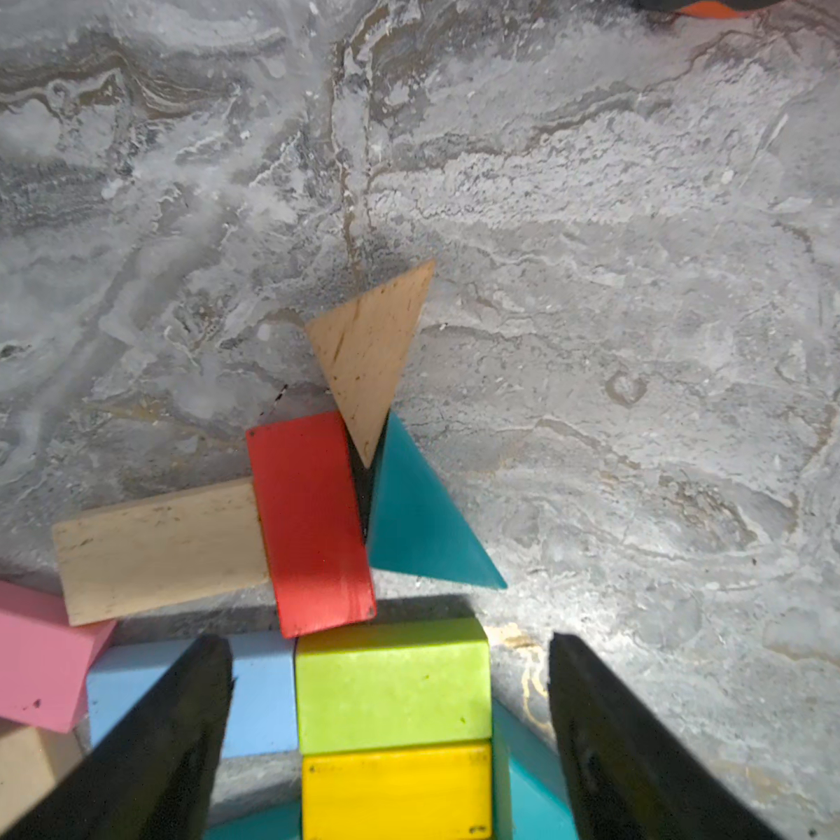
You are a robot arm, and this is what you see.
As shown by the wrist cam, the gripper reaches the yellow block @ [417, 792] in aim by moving down.
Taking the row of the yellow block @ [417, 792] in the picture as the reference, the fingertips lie above it.
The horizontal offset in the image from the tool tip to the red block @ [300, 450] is 1 inch left.
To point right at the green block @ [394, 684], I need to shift 0 inches right and 2 inches down.
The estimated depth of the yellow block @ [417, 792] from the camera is 6 inches.
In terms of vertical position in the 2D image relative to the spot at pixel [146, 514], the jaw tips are further down.
